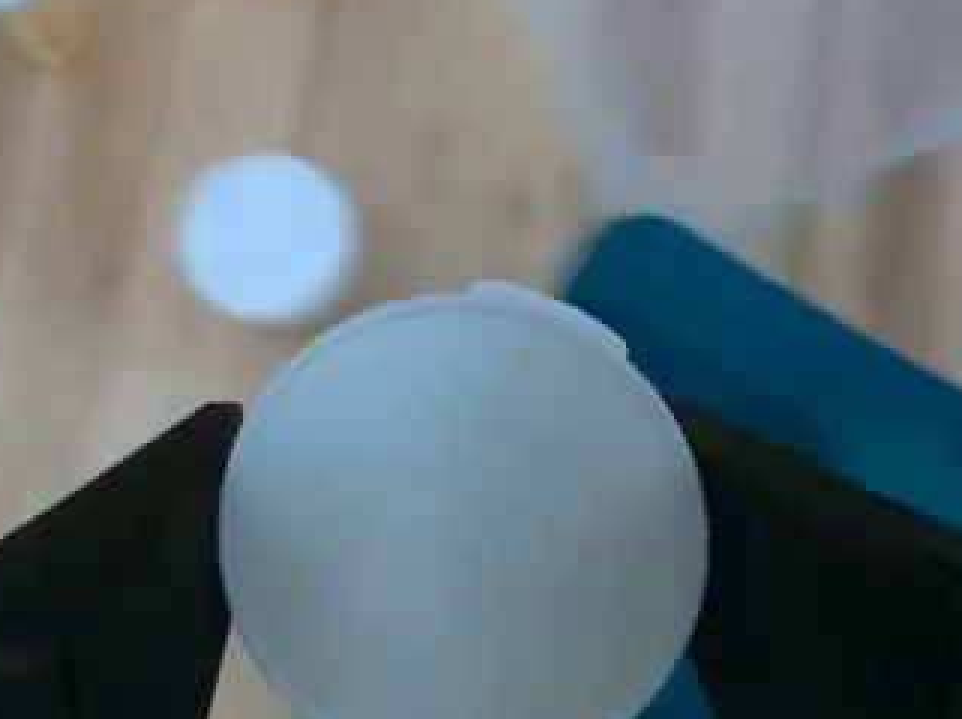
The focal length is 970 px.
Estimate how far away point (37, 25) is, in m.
0.293
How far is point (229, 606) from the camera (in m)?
0.089
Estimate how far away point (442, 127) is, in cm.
32.6
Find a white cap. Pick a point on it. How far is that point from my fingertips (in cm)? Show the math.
Where the fingertips would meet: pixel (437, 443), depth ≈ 11.0 cm
White cap: pixel (268, 217), depth ≈ 25.2 cm
Forward = object depth − fingertip depth = 25.2 − 11.0 = 14.2 cm
Right of the fingertips ≈ -3.1 cm
Down from the fingertips ≈ -3.4 cm
Total distance = √(forward² + right² + down²) = √(14.2² + (-3.1)² + (-3.4)²) = 14.9 cm
